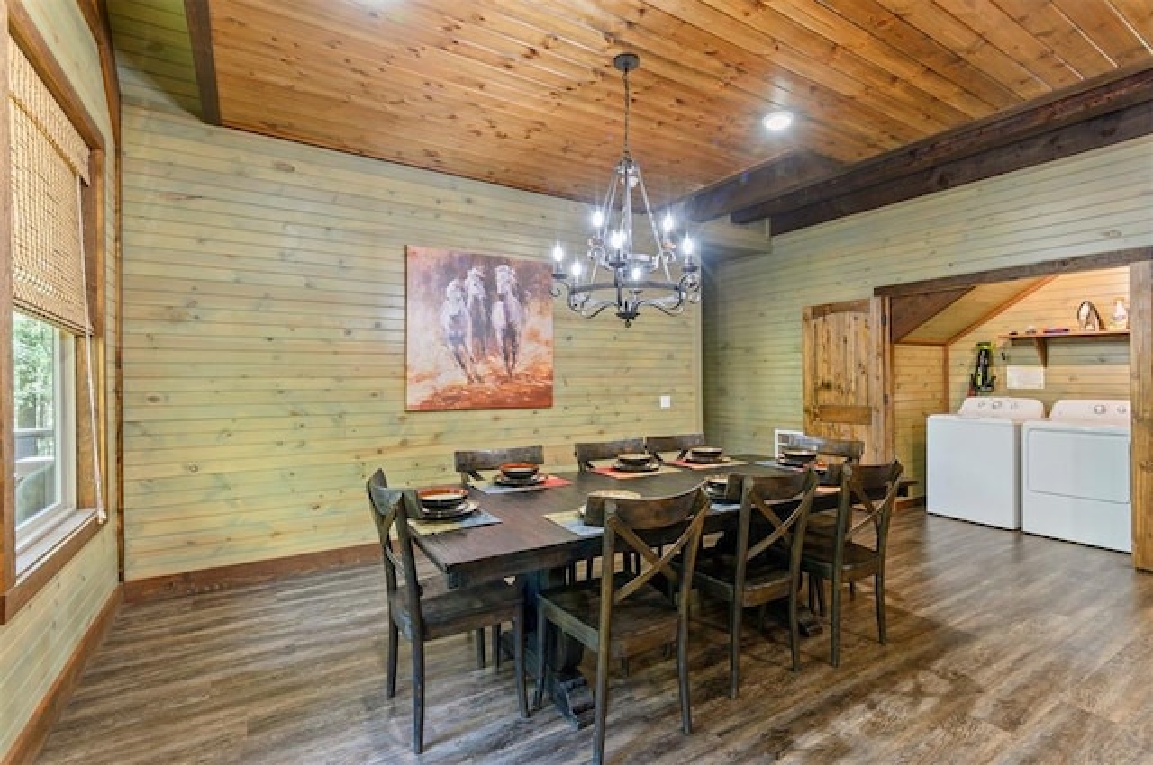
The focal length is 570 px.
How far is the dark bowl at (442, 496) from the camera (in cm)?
236.7
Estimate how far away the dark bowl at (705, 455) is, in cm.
360.2
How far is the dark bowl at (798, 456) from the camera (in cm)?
337.5
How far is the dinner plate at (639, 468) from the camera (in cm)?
329.9
